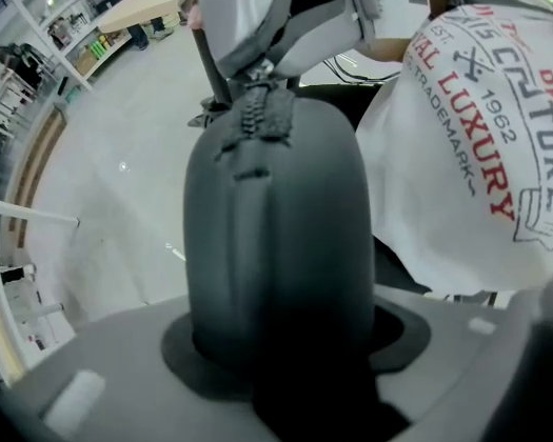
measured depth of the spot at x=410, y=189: 160 mm.
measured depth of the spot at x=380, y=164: 200 mm.
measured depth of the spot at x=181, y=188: 711 mm.
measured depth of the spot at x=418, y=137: 127 mm.
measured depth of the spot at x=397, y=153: 165 mm.
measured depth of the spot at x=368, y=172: 227 mm.
